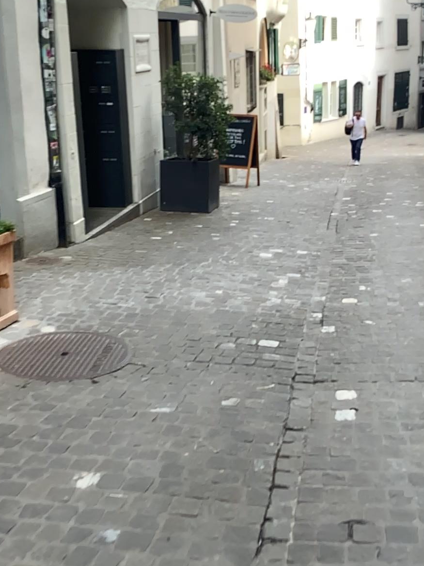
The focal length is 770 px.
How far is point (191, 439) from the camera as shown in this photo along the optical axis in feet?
10.5

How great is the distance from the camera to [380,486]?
281 centimetres

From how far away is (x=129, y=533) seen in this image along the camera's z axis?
2.57 metres

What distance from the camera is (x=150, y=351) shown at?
4.22m

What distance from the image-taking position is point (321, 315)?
15.6ft

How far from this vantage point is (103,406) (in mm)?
3538

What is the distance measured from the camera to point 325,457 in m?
3.05

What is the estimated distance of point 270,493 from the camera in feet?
9.19

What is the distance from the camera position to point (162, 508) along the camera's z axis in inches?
107
